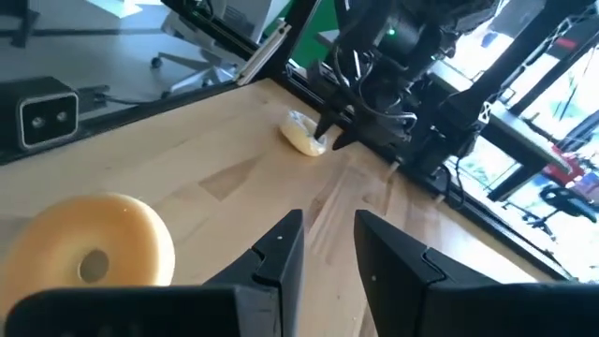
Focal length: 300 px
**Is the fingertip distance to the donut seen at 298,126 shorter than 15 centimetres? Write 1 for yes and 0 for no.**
0

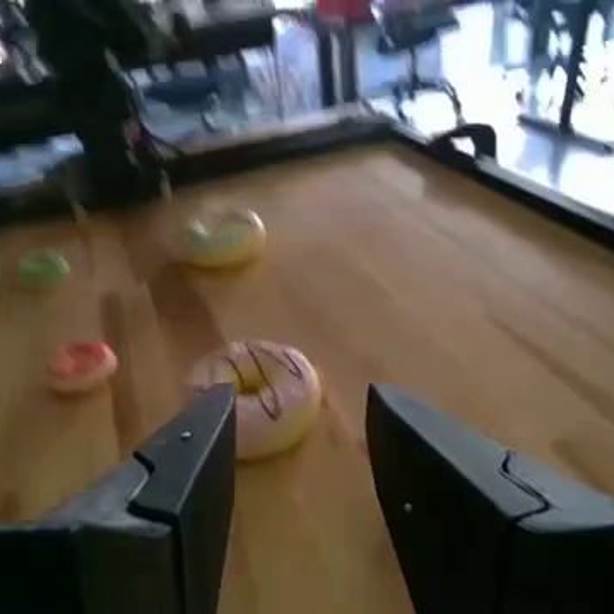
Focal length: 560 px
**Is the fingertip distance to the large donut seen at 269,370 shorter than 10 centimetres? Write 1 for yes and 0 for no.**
0

